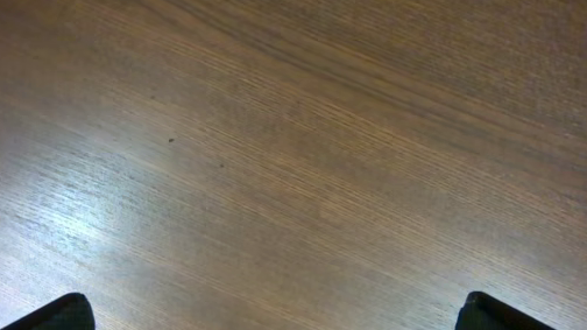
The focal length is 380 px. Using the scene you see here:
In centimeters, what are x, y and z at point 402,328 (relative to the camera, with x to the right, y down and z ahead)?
(8.1, 12.2, 28.1)

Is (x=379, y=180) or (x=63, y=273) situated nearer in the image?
(x=379, y=180)

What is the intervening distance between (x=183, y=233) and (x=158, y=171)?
5.1cm

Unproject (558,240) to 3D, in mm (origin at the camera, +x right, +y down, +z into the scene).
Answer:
(174, 50, 249)

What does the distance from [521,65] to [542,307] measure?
0.165 m

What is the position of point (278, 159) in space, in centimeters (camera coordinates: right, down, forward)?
(-1.0, -0.4, 26.3)

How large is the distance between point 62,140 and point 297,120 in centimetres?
18.2

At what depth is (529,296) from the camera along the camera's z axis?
0.261m

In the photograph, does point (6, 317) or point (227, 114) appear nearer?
point (227, 114)

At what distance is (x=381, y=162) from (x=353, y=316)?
12.1cm

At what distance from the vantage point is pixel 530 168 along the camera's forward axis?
0.241 meters

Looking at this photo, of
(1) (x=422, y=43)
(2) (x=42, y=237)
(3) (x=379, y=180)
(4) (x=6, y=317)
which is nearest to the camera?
(1) (x=422, y=43)

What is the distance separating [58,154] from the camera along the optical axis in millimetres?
287

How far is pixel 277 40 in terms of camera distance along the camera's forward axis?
0.244m

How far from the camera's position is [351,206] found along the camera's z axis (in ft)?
0.866

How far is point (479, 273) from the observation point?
0.860ft

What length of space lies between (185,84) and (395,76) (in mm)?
139

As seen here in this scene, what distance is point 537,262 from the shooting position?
10.03 inches

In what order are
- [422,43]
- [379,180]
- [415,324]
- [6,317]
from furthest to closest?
[6,317] → [415,324] → [379,180] → [422,43]

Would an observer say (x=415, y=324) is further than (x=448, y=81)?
Yes

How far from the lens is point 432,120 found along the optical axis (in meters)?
0.243

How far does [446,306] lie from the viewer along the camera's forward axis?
27.2cm

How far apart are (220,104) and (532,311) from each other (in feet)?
0.855
